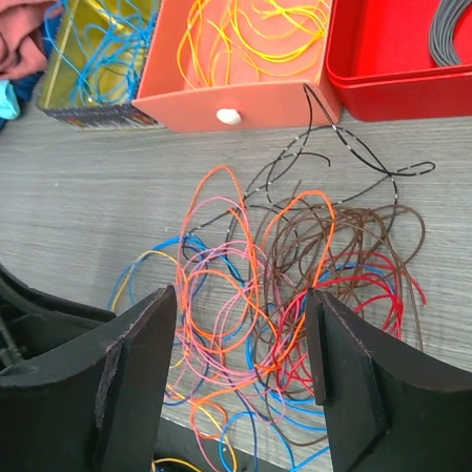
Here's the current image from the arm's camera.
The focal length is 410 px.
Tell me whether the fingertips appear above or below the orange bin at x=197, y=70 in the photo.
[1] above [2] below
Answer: 2
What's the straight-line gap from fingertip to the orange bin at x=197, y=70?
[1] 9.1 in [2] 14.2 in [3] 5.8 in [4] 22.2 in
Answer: 2
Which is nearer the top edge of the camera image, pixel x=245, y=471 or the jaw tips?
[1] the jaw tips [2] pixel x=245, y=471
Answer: 1
